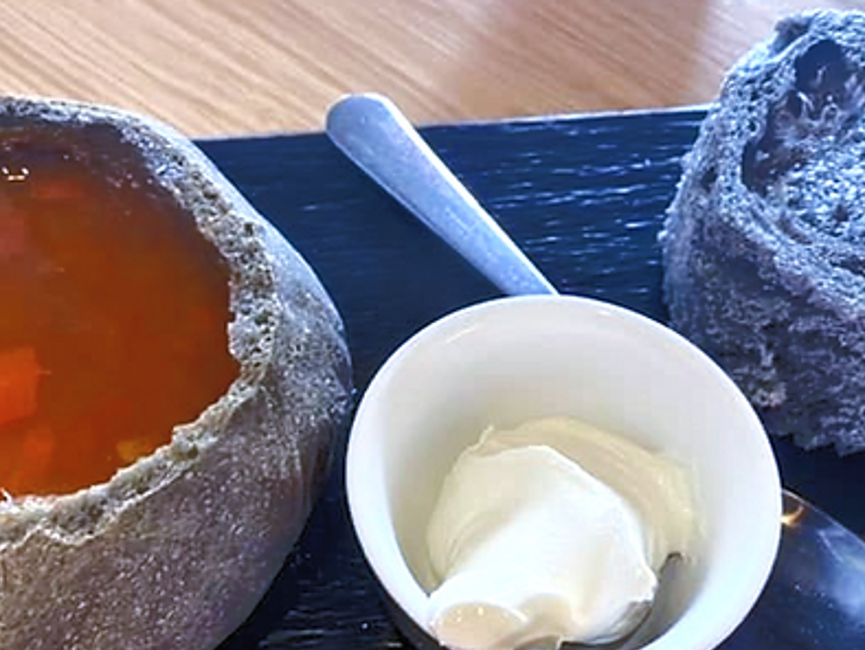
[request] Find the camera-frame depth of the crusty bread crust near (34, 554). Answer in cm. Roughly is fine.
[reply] 43 cm or so.
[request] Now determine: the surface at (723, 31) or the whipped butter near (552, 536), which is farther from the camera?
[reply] The surface at (723, 31), by depth.
